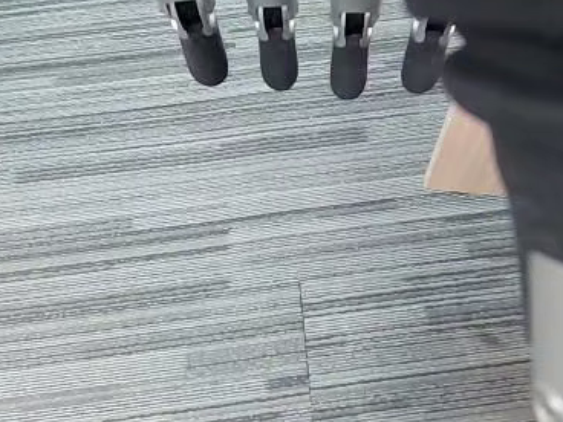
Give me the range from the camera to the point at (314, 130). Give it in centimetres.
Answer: 58.0 cm
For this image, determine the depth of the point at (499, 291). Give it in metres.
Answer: 0.474 m
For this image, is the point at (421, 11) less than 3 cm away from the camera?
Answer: no
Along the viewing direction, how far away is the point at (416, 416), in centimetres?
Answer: 44.5 cm
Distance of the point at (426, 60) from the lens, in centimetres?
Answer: 16.0 cm
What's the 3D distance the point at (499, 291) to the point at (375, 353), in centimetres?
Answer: 13.8 cm
